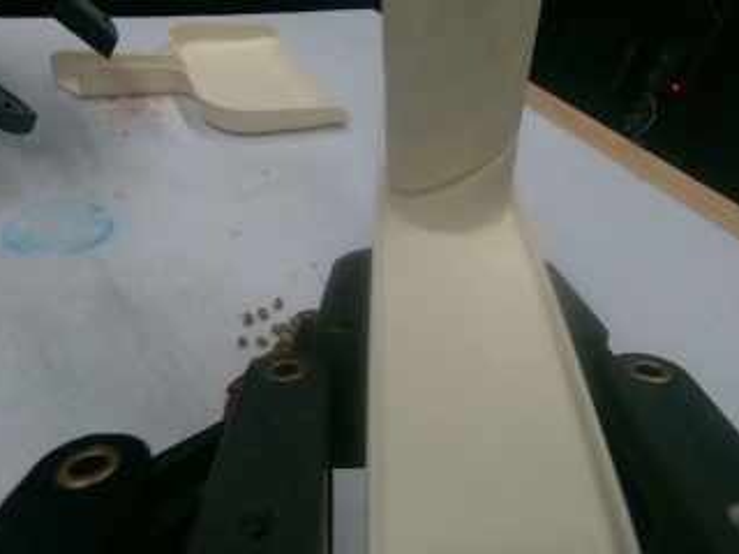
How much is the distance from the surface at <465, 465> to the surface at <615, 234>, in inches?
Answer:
approx. 12.1in
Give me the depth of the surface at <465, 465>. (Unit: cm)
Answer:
approx. 6.4cm
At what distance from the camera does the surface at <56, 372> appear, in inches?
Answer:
approx. 8.0in
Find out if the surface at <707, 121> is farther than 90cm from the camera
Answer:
yes
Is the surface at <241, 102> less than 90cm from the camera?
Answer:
yes
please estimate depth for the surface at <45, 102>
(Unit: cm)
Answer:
approx. 34.8cm
